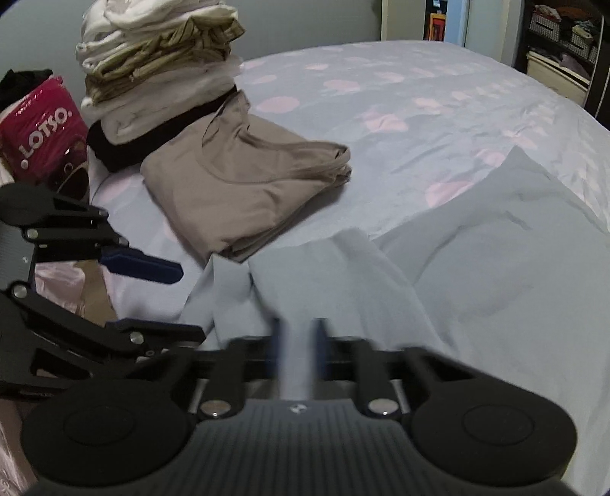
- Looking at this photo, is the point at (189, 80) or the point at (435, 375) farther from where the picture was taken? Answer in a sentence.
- Between the point at (189, 80) and the point at (435, 375), the one lying at greater depth is the point at (189, 80).
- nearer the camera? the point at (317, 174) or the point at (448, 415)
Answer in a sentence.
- Between the point at (317, 174) and the point at (448, 415), the one closer to the camera is the point at (448, 415).
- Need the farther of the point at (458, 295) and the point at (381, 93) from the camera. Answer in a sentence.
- Of the point at (458, 295) and the point at (381, 93), the one farther from the camera is the point at (381, 93).
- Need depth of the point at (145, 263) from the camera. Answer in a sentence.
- The point at (145, 263) has a depth from the camera of 184 mm.
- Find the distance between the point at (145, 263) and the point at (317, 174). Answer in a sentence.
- Measured point to point, the point at (145, 263) and the point at (317, 174) are 190 mm apart.
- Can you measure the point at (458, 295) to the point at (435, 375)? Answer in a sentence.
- distance from the point at (458, 295) to the point at (435, 375) is roughly 193 mm
